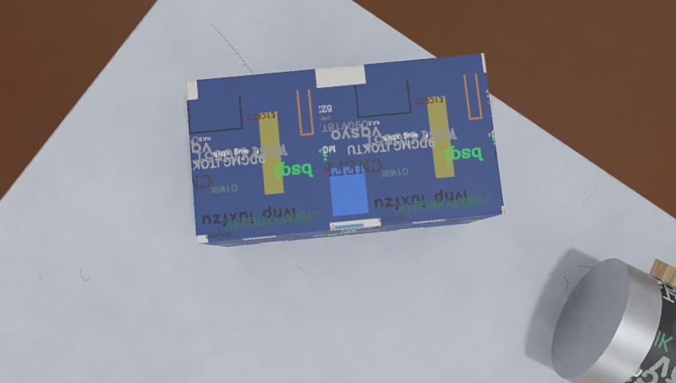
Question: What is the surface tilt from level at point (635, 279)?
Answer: 46°.

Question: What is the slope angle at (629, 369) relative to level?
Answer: 30°.

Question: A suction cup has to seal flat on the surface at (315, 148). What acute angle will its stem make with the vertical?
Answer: 0°.

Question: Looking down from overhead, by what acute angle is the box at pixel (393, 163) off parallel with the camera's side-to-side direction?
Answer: 6°.

